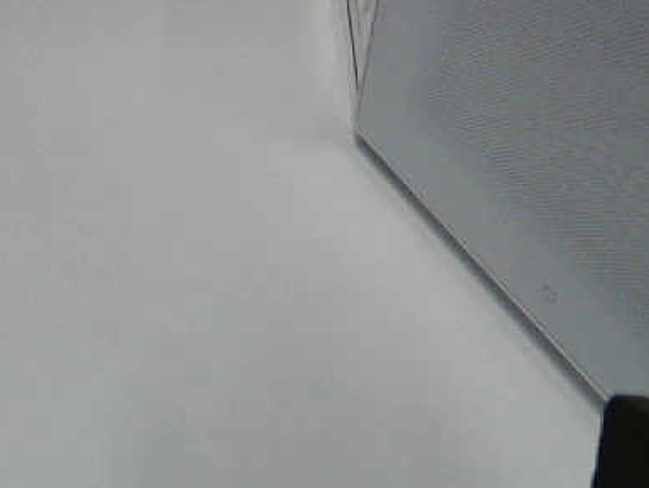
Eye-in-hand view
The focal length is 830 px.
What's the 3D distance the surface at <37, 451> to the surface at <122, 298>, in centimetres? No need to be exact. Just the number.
9
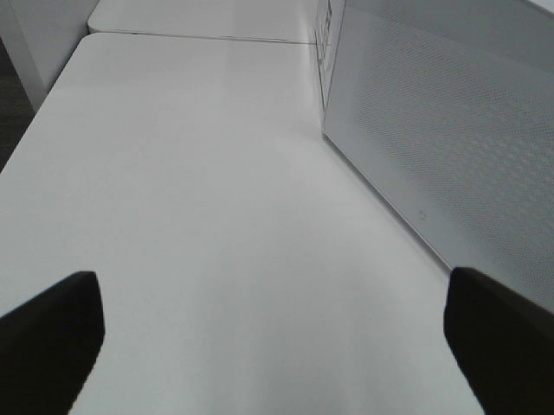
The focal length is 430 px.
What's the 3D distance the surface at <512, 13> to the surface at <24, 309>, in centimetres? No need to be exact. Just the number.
30
